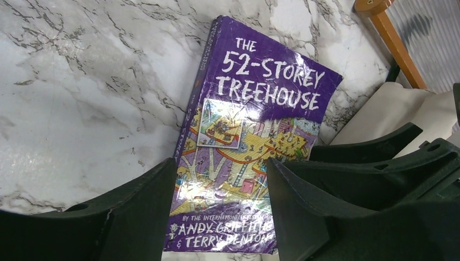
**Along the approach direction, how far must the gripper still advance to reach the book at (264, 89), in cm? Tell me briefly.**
Something like 8.0 centimeters.

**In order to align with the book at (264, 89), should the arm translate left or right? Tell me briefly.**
For the book at (264, 89), it's right.

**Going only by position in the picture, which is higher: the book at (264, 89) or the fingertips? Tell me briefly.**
In the picture, the book at (264, 89) appears higher than the fingertips.

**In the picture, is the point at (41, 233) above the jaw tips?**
No.

